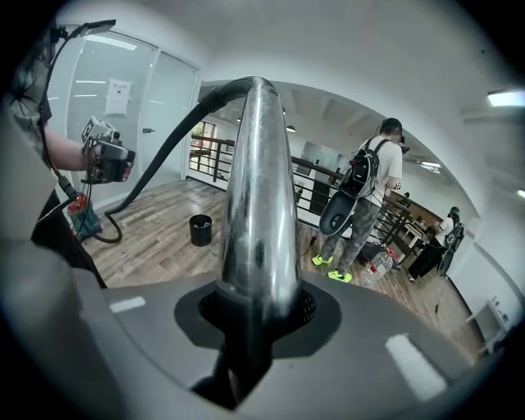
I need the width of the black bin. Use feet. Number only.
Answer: 0.7
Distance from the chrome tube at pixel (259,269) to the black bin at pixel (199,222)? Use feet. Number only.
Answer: 4.3
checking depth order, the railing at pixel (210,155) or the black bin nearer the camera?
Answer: black bin
